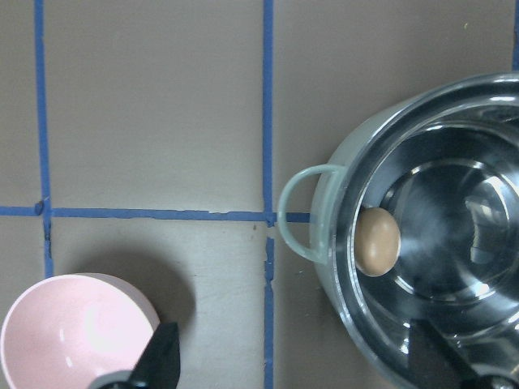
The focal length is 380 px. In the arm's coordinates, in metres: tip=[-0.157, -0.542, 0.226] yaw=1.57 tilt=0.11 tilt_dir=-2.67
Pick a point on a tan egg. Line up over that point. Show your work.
Tan egg: at (377, 231)
Going straight down, the gripper lands at: (287, 247)
Error right in the image ≈ 0.074 m
Error up in the image ≈ 0.025 m
Image right, in the arm's axes = (cos(yaw), sin(yaw)) = (cos(1.57), sin(1.57)) = (0.001, 1.000)
Image up, in the arm's axes = (-sin(yaw), cos(yaw)) = (-1.000, 0.001)
Move = error right × image right + error up × image up = 0.074 × (0.001, 1.000) + 0.025 × (-1.000, 0.001) = (-0.025, 0.074) m
Goal = tip + move = (-0.157, -0.542) + (-0.025, 0.074) = (-0.182, -0.468) m
Length of the move = √((-0.025)² + 0.074²) = 0.078 m
Lined up to begin with (within 0.02 m)? 0.078 ≥ 0.02, so no
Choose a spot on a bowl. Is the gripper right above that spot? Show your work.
Bowl: at (76, 328)
Going straight down, the gripper lands at: (287, 247)
Error right in the image ≈ -0.226 m
Error up in the image ≈ -0.083 m
Image right, in the arm's axes = (cos(yaw), sin(yaw)) = (cos(1.57), sin(1.57)) = (0.001, 1.000)
Image up, in the arm's axes = (-sin(yaw), cos(yaw)) = (-1.000, 0.001)
Move = error right × image right + error up × image up = -0.226 × (0.001, 1.000) + (-0.083) × (-1.000, 0.001) = (0.083, -0.226) m
Goal = tip + move = (-0.157, -0.542) + (0.083, -0.226) = (-0.074, -0.768) m
Length of the move = √(0.083² + (-0.226)²) = 0.241 m
Lined up (within 0.02 m)? 0.241 ≥ 0.02, so no
